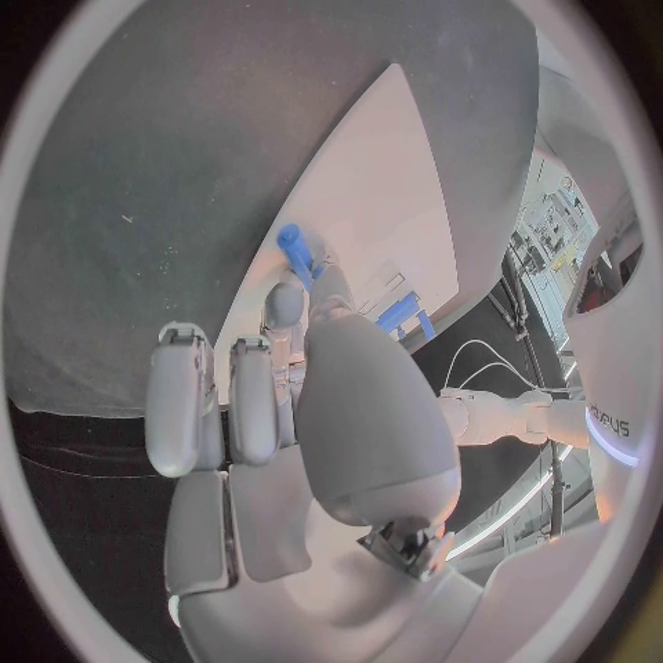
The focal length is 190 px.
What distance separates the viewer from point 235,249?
105 millimetres

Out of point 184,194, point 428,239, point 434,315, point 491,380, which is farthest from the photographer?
point 491,380

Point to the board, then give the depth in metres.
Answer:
(373, 207), 0.114 metres

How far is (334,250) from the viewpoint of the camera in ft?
0.435

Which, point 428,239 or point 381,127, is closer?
point 381,127

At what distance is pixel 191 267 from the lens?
9.8 cm

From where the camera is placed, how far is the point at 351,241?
5.18 inches

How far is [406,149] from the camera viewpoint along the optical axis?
8.6cm

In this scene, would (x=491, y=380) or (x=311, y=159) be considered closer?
(x=311, y=159)

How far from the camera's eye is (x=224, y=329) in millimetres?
149

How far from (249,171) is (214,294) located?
0.254ft

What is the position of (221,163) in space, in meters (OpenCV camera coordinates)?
(-0.048, -0.062, 0.065)

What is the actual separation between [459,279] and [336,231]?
288 mm

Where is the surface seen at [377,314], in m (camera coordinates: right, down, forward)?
(0.061, -0.015, 0.209)

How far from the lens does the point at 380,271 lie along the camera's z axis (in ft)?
0.574

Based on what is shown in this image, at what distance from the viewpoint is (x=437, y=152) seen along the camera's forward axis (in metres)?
0.091

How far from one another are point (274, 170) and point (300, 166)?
14 millimetres

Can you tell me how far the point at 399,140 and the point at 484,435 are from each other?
1.675 feet
